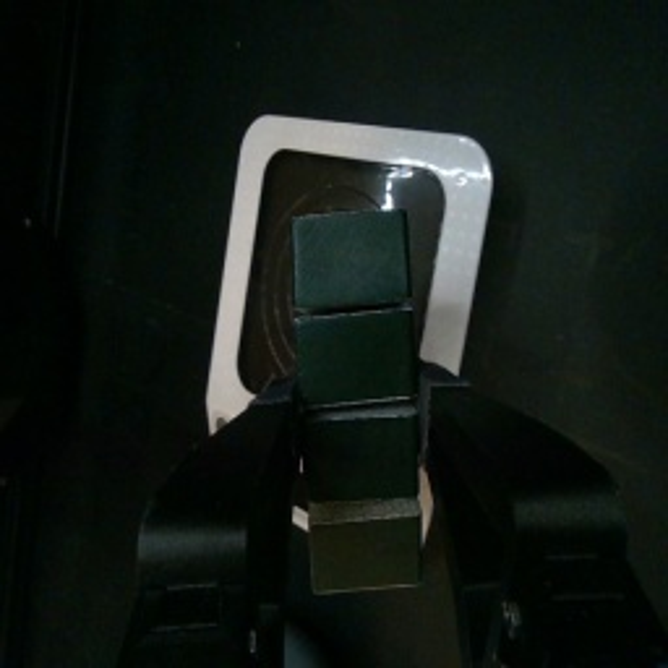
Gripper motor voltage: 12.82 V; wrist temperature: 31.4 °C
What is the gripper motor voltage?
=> 12.82 V
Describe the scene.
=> Two black gripper jaws reach in from the bottom of a dimly lit view, on either side of a row of four dark, greenish block-like segments. Behind them is a light-coloured rounded frame with a dark, shiny centre, set against a dark surface.
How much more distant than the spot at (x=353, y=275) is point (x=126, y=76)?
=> 23.6 centimeters farther.
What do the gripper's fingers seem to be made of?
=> Black plastic
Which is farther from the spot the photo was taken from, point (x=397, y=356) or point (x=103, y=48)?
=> The farther one is point (x=103, y=48).
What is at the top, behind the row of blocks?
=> A pale, rounded rectangular frame with a dark centre
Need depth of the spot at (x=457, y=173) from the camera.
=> It's roughly 20.4 centimeters from the lens.
